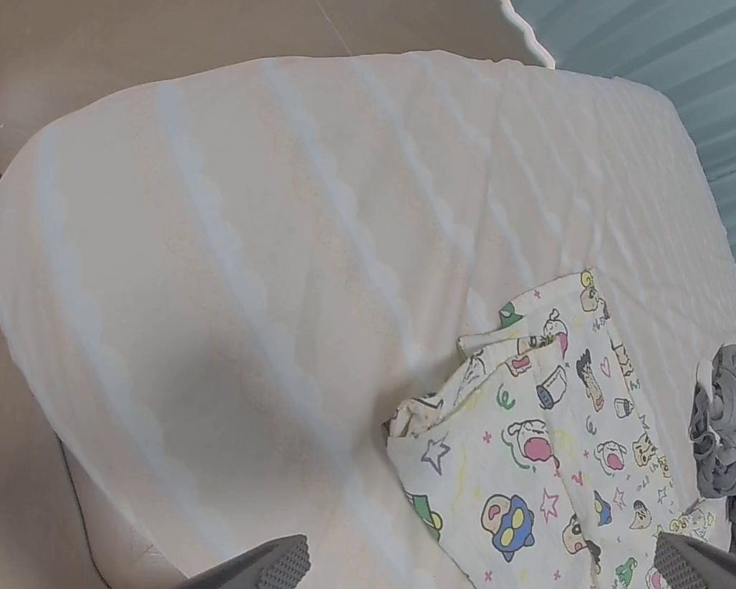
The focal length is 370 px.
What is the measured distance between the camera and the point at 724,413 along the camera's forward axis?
0.39 metres

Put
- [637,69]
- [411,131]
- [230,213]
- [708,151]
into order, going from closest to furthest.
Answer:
[230,213]
[411,131]
[708,151]
[637,69]

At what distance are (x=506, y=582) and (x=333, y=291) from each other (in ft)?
0.73

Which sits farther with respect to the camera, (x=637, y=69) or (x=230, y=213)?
(x=637, y=69)

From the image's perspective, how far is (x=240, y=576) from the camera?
0.209ft

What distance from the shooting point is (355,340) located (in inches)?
8.59

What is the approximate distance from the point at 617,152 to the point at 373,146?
0.47 metres

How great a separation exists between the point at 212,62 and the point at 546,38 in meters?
1.39

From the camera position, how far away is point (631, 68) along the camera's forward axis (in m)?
1.13

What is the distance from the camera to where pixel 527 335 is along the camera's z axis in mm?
267

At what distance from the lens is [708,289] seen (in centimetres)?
59.9

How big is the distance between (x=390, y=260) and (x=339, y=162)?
0.07 m

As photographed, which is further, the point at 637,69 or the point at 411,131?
the point at 637,69

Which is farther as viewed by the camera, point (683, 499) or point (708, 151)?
point (708, 151)

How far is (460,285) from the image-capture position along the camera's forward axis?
264 millimetres

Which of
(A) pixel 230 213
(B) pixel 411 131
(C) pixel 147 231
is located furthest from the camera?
(B) pixel 411 131

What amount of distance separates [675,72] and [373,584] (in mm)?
1722

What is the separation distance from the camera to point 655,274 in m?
0.45

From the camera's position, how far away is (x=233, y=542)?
0.537 ft

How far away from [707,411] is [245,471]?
0.67 m

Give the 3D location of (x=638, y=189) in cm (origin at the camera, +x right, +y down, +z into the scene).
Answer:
(43.7, -19.7, 51.0)

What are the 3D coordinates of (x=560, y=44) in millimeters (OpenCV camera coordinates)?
(734, -1122, 1321)

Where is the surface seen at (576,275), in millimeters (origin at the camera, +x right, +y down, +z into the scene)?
(200, -24, 325)
